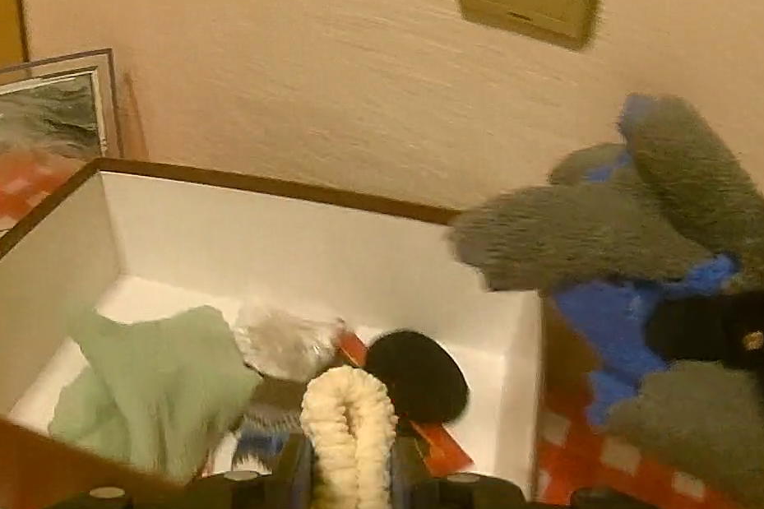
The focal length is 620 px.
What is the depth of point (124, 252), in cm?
50.1
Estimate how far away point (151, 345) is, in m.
0.388
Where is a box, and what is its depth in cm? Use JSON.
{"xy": [132, 242], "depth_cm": 49.2}
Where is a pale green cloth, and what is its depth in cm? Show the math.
Pixel: (164, 387)
Endpoints: (85, 357), (243, 411)
Size in pixels = √((243 - 85)² + (411 - 357)²) = 167 px
True size ≈ 10.6 cm
Depth = focal length · true size / size in pixels = 620 · 10.6 / 167 = 39.4 cm
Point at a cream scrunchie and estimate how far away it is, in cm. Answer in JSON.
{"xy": [348, 417], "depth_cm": 15.5}
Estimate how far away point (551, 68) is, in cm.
33.6
